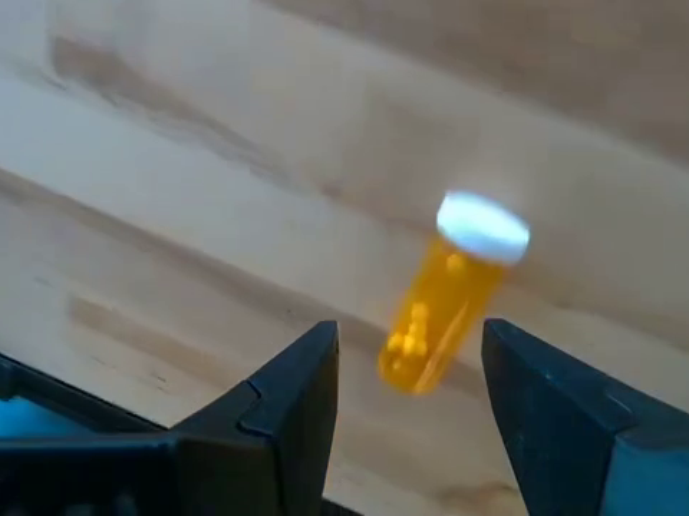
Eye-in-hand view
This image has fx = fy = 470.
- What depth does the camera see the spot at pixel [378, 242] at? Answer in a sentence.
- Looking through the camera, the spot at pixel [378, 242] is about 16.0cm away.
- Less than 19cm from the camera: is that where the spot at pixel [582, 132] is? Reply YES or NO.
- YES
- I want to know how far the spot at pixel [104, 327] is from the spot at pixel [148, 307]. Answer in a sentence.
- Going straight from the spot at pixel [104, 327] to the spot at pixel [148, 307] covers 2.9cm.
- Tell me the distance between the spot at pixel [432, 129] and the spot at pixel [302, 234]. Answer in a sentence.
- Taking depth into account, the spot at pixel [432, 129] and the spot at pixel [302, 234] are 5.8cm apart.
